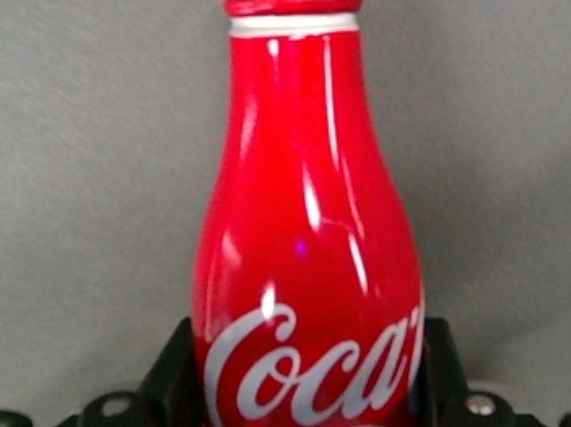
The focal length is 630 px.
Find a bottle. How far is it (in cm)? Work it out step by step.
Position in the image: (308, 278)
Edges: (205, 222), (407, 222)
Size in pixels = 407 - 205 = 202 px
Actual size ≈ 4.0 cm
Depth = focal length × actual size / size in pixels = 630 × 4.0 / 202 = 12.5 cm
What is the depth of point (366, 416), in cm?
12.0
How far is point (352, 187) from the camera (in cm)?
11.9
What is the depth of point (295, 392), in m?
0.116
